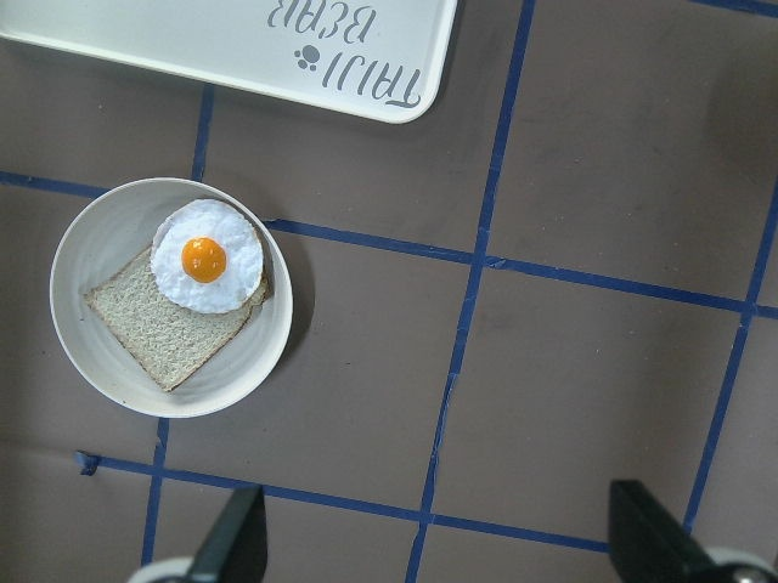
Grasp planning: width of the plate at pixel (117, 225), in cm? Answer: 19.8
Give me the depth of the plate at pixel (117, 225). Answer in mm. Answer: 472
